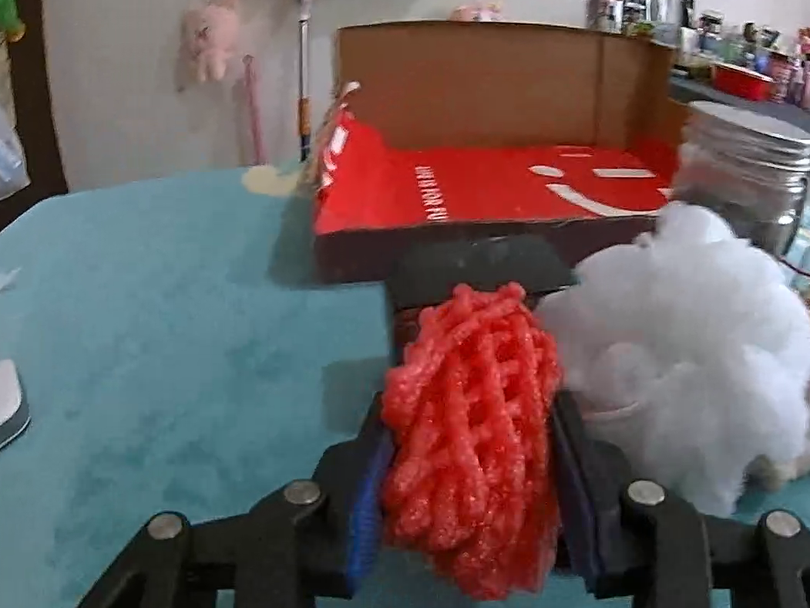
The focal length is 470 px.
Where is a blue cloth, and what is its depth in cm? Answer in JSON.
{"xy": [190, 370], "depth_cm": 20.4}
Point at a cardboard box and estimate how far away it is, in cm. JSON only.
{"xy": [468, 130], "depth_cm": 49.2}
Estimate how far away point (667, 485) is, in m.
0.120
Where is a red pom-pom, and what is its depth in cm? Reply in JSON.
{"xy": [468, 492], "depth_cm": 8.5}
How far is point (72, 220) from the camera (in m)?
0.353
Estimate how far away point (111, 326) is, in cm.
22.6
